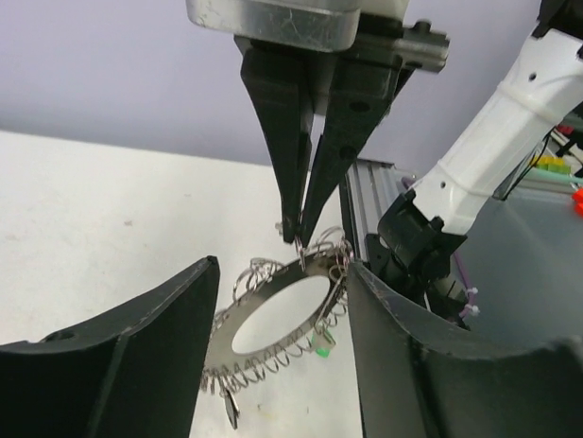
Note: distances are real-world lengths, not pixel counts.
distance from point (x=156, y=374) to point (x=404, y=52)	12.6 centimetres.
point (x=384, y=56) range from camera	12.6 centimetres.
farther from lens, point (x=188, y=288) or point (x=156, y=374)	Point (x=188, y=288).
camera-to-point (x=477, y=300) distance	52.2 centimetres.
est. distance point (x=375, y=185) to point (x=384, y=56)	57.3 centimetres.
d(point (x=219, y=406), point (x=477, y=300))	37.8 centimetres.
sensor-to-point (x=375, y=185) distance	68.5 centimetres.
